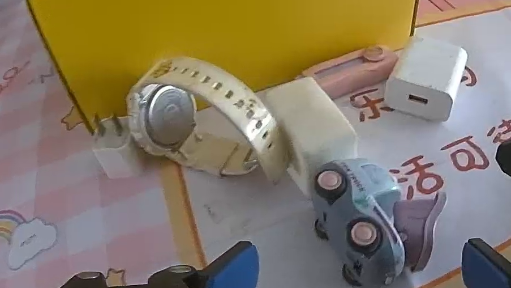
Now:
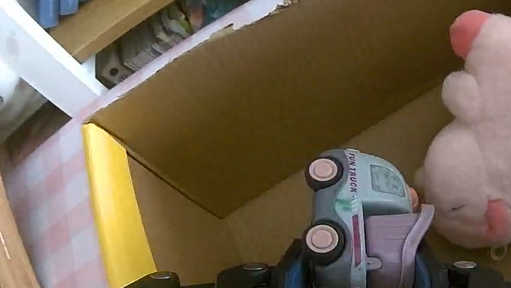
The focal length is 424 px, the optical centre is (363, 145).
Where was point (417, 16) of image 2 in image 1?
out of view
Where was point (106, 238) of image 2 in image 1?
out of view
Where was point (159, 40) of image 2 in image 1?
out of view
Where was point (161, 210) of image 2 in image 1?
out of view
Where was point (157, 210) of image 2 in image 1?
out of view
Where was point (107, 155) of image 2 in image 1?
out of view
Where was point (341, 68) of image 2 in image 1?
out of view
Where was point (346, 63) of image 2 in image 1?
out of view
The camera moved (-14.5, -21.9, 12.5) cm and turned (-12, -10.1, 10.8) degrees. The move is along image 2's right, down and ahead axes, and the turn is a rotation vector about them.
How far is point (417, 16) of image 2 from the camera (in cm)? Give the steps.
Match in image 1: out of view, so can't triangulate
Depth ~ 18.8 cm
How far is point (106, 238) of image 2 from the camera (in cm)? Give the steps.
Match in image 1: out of view, so can't triangulate
Depth ~ 11.6 cm
